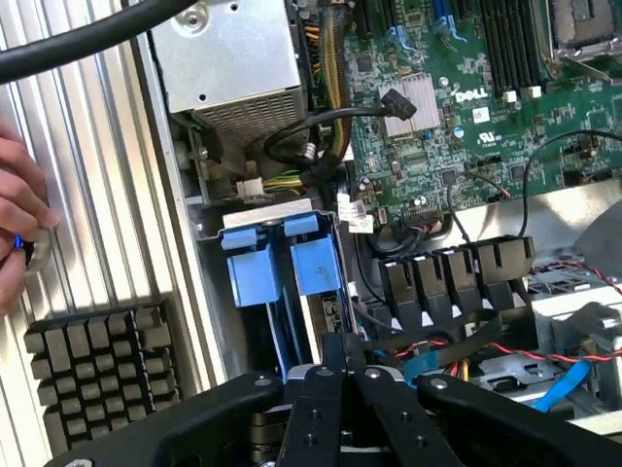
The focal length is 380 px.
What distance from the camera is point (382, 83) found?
12.54 inches

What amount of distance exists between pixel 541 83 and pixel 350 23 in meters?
0.169

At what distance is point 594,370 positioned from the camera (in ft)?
0.699

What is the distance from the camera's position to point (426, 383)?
10.4 cm

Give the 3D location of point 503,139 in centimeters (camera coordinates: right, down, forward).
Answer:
(16.5, -8.4, 32.4)

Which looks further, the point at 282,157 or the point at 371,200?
the point at 371,200

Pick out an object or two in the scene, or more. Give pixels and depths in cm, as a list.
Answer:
- disk [315, 266]: 19.1 cm
- black heatsink [96, 376]: 32.8 cm

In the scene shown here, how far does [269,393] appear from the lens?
0.327ft

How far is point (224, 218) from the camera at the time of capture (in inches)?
7.50

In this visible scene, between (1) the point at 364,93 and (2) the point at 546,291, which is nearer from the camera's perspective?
(2) the point at 546,291

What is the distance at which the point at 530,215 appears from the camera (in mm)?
340

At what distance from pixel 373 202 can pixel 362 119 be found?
0.071 m

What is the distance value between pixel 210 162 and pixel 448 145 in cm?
20.9

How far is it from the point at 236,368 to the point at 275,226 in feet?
0.287

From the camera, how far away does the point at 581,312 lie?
21.6 centimetres

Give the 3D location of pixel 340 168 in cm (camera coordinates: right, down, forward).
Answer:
(2.2, -5.0, 27.9)

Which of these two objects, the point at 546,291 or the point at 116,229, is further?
the point at 116,229

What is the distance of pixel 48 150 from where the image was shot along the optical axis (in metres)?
0.345
